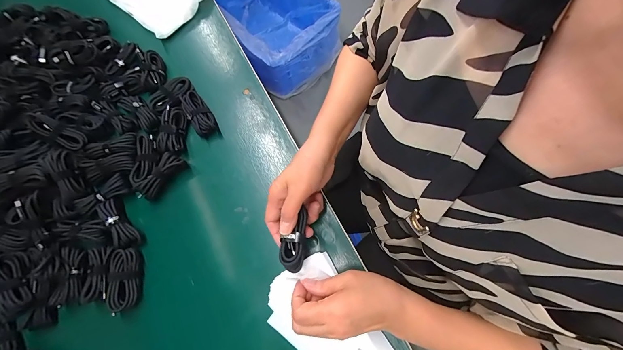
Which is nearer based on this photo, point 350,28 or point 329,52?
point 329,52

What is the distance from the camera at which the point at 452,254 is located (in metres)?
0.235

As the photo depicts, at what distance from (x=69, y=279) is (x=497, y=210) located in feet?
1.673

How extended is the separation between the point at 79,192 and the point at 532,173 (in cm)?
52.9

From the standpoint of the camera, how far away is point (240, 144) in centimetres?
42.5

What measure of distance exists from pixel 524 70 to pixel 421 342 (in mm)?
270

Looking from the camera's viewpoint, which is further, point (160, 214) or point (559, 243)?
point (160, 214)

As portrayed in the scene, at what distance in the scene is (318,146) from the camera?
12.60 inches

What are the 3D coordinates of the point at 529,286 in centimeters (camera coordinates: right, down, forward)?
(16.1, 8.3, 19.8)

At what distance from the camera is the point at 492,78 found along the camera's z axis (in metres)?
0.182

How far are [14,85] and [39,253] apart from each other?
314mm

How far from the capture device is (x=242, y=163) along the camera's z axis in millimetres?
415

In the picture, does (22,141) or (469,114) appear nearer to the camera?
(469,114)

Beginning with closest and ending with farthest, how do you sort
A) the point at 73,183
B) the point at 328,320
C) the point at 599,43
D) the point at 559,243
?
1. the point at 599,43
2. the point at 559,243
3. the point at 328,320
4. the point at 73,183

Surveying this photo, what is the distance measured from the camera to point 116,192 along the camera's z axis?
1.296 feet

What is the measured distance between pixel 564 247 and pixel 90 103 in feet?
2.009

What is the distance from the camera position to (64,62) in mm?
450

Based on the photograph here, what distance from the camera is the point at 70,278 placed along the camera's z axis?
367 millimetres

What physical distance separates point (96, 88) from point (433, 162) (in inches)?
20.60

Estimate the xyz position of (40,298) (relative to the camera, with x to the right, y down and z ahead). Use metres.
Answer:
(-0.353, 0.162, 0.349)

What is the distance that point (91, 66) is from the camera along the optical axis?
45.8cm

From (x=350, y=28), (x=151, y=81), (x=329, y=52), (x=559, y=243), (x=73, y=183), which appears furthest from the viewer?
(x=350, y=28)

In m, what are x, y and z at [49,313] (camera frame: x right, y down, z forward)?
(-0.350, 0.186, 0.358)
